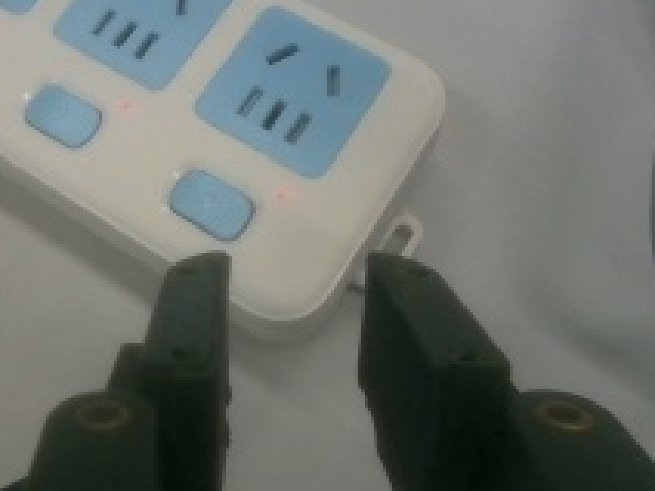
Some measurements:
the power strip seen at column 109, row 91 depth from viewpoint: 15.2cm
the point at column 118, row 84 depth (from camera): 15.3cm
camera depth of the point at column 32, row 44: 15.5cm
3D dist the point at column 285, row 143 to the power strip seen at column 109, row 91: 4.3cm
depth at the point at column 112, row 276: 16.9cm
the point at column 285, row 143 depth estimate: 15.0cm
